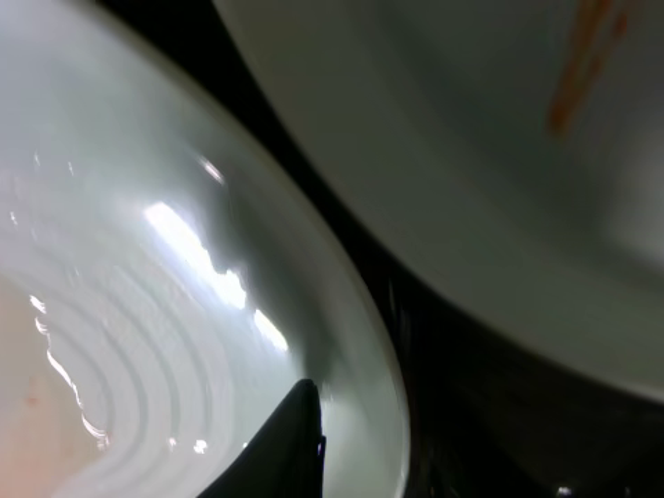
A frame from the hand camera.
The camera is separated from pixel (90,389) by 10.7 centimetres.
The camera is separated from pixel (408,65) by 6.4 centimetres.
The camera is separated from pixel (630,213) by 7.4 centimetres.
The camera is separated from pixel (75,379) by 10.6 centimetres.
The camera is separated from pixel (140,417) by 11.1 centimetres.
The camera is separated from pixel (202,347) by 9.8 centimetres.
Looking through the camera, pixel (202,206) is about 8.0 centimetres away.
